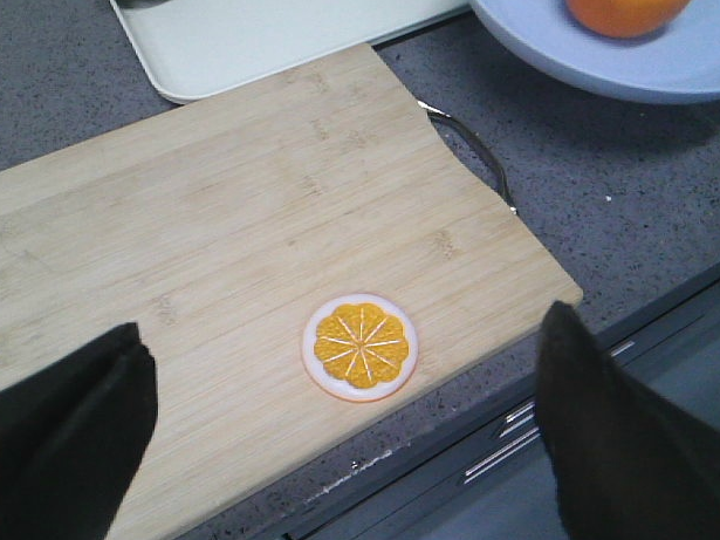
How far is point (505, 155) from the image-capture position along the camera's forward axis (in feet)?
1.237

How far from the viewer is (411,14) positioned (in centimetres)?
44.6

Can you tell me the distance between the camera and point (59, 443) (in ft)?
0.249

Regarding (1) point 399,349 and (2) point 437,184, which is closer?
(1) point 399,349

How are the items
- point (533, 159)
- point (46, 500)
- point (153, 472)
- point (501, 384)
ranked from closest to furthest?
point (46, 500) < point (153, 472) < point (501, 384) < point (533, 159)

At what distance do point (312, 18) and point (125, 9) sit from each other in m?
0.149

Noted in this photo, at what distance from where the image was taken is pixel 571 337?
97mm

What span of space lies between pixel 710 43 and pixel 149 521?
443 millimetres

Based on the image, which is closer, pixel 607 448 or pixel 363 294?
pixel 607 448

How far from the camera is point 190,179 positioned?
0.346m

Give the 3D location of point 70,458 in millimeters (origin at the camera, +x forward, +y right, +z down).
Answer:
(78, -39, 25)

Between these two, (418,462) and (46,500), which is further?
(418,462)

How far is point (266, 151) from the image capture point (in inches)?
14.09

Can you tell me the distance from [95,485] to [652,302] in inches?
12.34

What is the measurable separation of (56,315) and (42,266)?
3.4 centimetres

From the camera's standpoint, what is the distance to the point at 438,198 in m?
0.340

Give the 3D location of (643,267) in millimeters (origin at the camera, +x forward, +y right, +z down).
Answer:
(333, 163, -2)

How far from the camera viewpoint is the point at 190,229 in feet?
1.077

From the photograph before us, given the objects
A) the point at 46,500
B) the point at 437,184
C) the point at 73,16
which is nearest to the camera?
the point at 46,500

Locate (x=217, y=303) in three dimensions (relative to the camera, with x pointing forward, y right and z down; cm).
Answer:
(30.5, -7.5, 1.8)

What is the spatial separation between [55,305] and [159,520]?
126mm

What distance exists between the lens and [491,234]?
1.074ft

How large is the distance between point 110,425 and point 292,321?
0.211 meters
